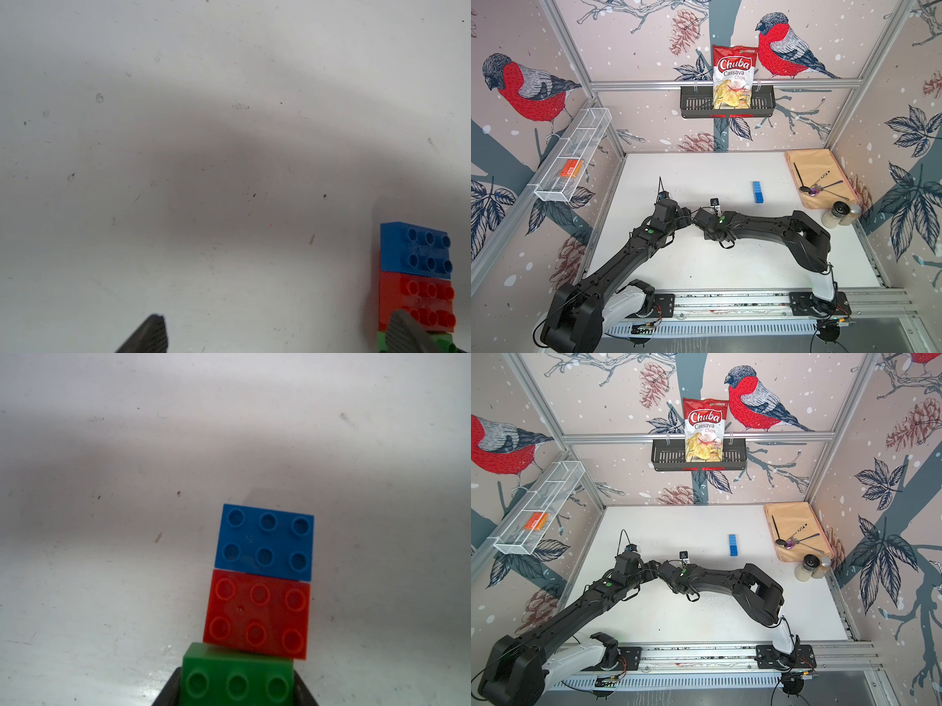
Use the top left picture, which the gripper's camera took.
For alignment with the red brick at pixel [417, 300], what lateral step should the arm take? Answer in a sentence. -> Seen from the wrist camera, the red brick at pixel [417, 300] is offset from the fingertips by 0.097 m to the right.
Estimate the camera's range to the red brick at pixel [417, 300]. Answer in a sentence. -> The distance from the camera to the red brick at pixel [417, 300] comes out to 0.200 m.
